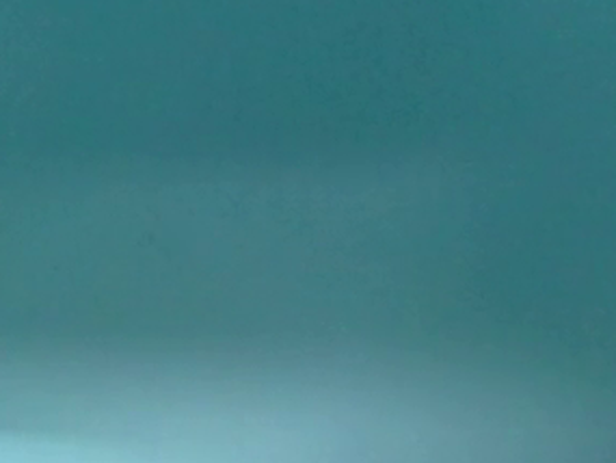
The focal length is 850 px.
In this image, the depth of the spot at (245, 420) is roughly 100 millimeters.
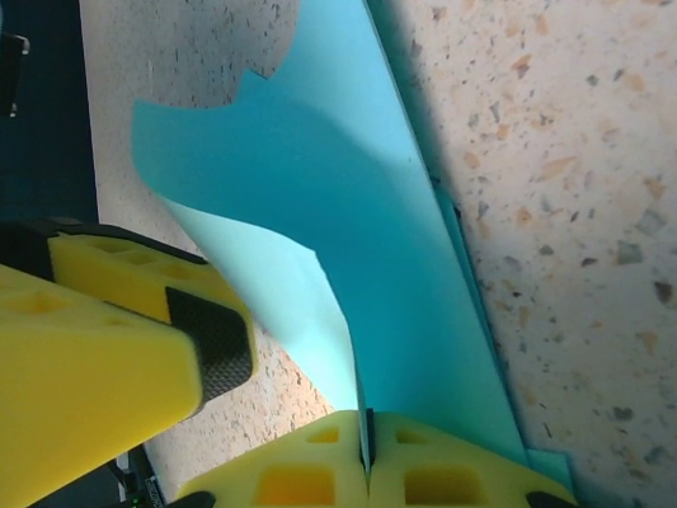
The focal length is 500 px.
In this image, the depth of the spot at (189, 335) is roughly 92 millimeters.
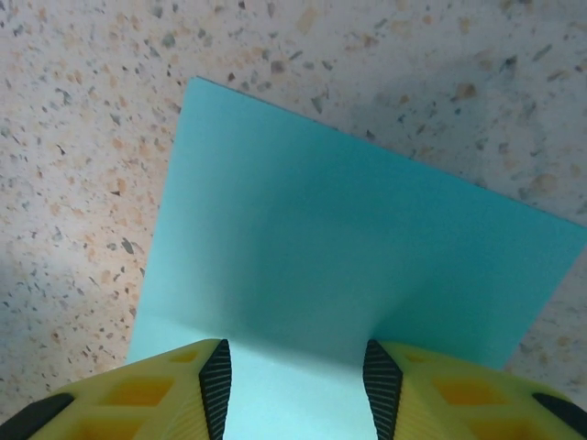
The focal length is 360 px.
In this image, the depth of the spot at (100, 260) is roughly 111 millimeters.
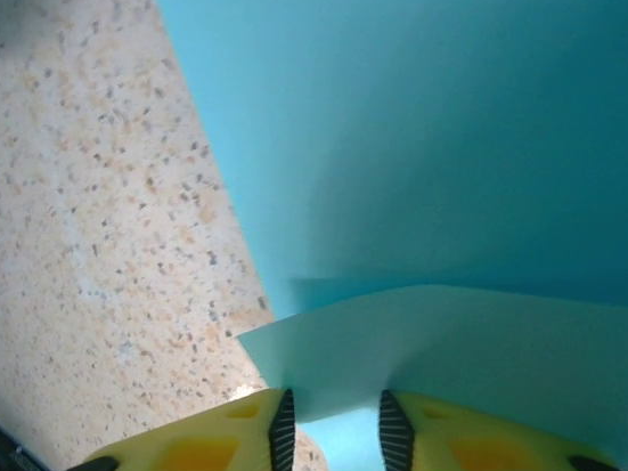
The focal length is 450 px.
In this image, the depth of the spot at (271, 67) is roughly 80 millimeters.
